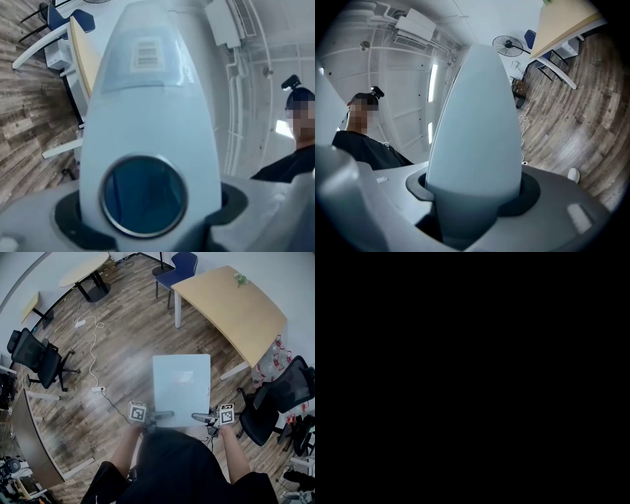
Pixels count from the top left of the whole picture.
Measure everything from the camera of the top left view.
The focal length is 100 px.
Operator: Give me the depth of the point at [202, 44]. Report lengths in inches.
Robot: Roughly 69.3 inches
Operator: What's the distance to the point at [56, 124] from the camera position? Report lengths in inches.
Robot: Roughly 40.2 inches
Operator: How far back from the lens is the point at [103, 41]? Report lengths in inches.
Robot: Roughly 48.7 inches
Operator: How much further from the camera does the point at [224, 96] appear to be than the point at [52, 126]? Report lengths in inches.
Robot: Roughly 54.9 inches
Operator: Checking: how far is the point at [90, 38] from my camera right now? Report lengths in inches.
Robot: Roughly 45.0 inches
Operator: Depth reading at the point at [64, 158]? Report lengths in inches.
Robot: Roughly 39.3 inches
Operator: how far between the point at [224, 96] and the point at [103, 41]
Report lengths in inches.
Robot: Roughly 112.5 inches
